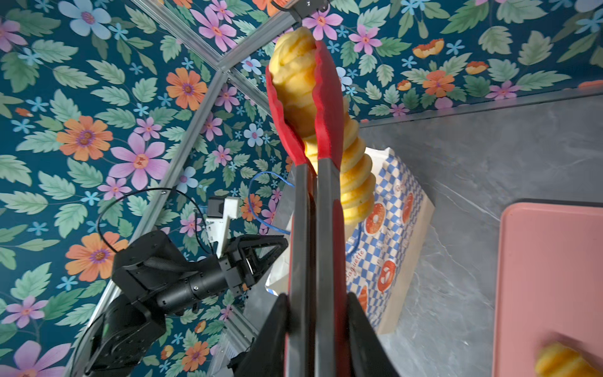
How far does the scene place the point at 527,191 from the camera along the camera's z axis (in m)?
0.406

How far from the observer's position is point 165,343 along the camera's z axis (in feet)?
2.212

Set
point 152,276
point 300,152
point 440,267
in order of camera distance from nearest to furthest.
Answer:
point 300,152 < point 152,276 < point 440,267

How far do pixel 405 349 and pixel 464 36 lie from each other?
1.987 feet

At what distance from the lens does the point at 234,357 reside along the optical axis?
649 millimetres

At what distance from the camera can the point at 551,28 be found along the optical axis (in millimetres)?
362

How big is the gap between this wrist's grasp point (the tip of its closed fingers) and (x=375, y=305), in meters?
0.306

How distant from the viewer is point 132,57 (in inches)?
22.63

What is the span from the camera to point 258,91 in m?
0.823

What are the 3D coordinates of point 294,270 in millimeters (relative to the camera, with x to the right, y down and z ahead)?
(-9, 36, 91)

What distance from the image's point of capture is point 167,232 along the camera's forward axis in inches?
26.26

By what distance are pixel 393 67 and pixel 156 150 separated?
27.74 inches

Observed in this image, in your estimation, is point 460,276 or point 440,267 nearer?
point 460,276

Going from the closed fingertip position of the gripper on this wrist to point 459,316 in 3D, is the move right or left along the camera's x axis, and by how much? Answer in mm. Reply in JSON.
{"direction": "right", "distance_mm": 273}

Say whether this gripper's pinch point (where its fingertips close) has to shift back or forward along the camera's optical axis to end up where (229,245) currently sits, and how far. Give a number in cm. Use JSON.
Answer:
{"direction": "forward", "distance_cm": 24.6}

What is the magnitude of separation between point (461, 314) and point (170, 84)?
0.918 metres

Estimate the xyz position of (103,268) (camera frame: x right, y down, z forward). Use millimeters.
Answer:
(-570, 217, 564)

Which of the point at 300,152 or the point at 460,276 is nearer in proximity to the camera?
the point at 300,152

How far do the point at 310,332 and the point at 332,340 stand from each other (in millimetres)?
12

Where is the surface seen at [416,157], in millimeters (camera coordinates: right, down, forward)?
(272, -63, 574)

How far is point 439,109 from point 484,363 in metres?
0.542

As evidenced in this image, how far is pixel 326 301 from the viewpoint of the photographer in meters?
0.081

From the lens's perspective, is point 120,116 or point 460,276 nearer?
point 460,276

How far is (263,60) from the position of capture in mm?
660

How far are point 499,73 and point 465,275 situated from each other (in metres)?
0.409

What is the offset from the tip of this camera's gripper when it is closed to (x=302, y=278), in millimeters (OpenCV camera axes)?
(-4, -12, -5)

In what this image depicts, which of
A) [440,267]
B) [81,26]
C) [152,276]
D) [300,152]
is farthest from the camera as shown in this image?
[81,26]
